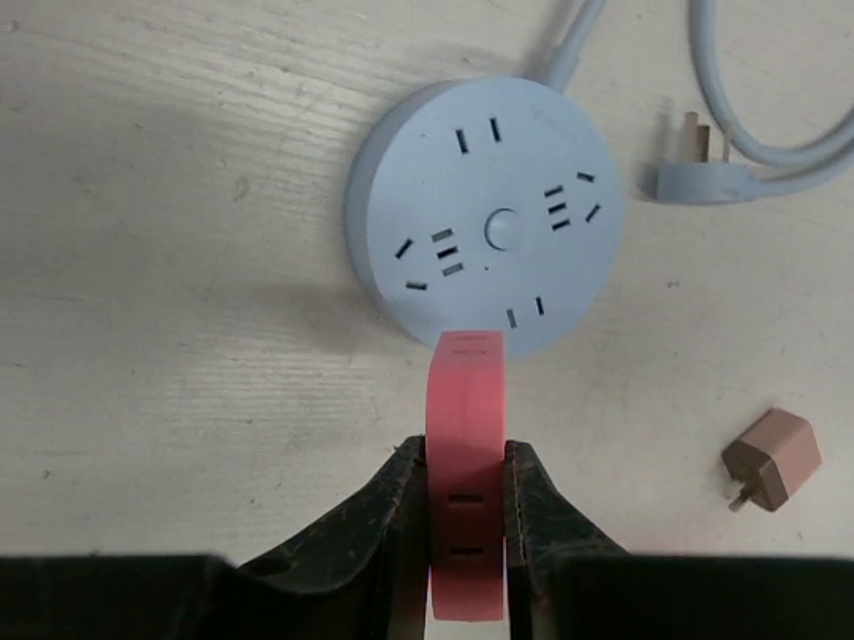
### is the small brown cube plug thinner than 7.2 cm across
Yes

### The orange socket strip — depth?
13.0 cm

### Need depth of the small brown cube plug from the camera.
33.9 cm

